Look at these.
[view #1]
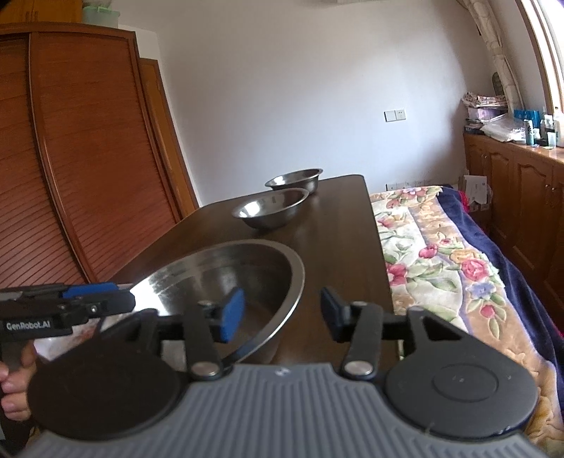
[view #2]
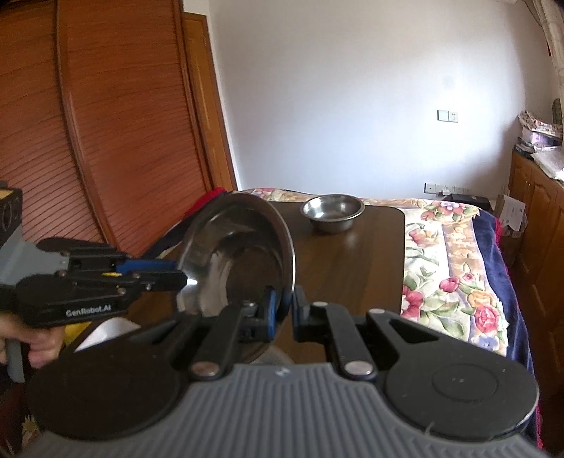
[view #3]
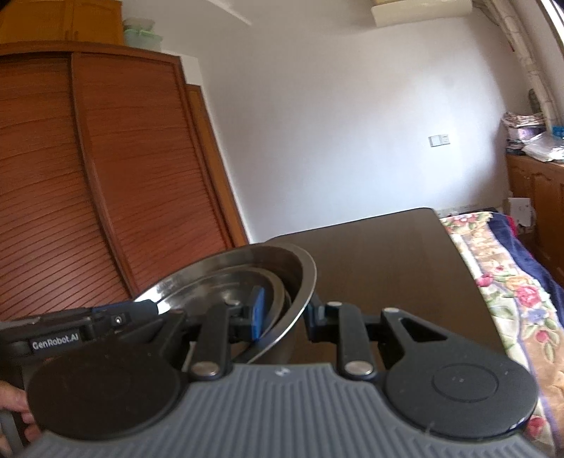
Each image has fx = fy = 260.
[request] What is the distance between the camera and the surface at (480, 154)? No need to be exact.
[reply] 1.5 m
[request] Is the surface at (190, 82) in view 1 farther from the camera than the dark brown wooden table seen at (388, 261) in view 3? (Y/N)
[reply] Y
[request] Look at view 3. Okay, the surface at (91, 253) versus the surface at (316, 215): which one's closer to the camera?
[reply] the surface at (91, 253)
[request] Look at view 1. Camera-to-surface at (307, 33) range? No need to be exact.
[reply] 1.5 m
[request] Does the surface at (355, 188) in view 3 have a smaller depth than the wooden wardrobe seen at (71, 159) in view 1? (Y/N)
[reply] N
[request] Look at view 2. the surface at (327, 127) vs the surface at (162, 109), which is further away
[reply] the surface at (327, 127)
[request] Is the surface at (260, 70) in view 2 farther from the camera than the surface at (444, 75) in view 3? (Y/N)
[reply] Y
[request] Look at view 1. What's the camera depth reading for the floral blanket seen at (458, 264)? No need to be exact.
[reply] 0.6 m
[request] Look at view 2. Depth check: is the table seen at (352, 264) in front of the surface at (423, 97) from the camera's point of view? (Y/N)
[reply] Y
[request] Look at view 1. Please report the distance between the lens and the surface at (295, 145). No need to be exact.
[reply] 1.9 m
